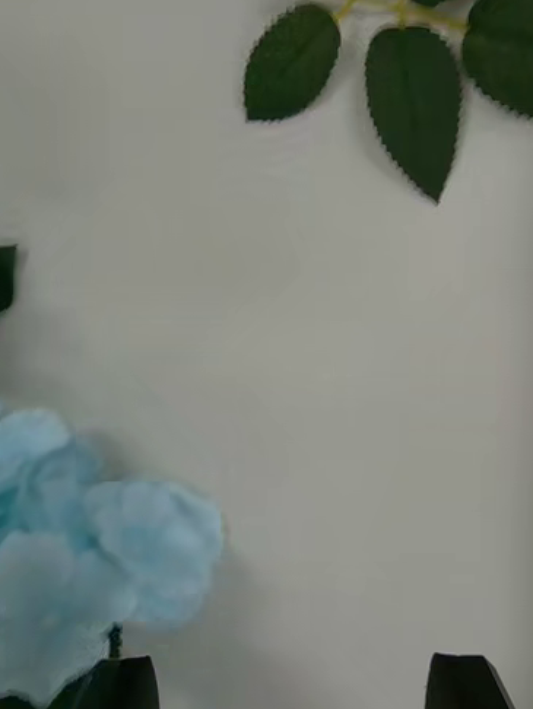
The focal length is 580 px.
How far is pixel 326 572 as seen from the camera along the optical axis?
22.1 cm

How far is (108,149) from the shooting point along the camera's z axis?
249mm

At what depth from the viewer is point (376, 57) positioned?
20.6 cm

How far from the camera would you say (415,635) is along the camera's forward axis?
0.21 m

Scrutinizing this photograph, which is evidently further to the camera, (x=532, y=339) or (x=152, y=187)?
(x=152, y=187)

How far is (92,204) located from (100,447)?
10.6 cm

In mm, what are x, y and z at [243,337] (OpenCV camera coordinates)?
(-9, -6, 231)

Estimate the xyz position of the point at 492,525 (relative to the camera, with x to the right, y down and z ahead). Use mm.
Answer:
(81, 62, 200)

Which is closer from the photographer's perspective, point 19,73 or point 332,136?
point 332,136

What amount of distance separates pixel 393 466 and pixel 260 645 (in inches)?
3.78

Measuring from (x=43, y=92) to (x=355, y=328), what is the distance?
0.570 feet

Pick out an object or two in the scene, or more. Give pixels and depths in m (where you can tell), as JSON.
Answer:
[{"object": "pale blue bloom", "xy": [73, 565]}, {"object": "leaf sprig", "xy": [416, 24], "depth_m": 0.203}]

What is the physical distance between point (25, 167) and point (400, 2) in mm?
170

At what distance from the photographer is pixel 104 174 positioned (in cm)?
25.0

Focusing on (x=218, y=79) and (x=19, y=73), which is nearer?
(x=218, y=79)

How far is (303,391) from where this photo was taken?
0.22m

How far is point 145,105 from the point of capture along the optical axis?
24.2cm

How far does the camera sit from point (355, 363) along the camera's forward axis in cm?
21.6
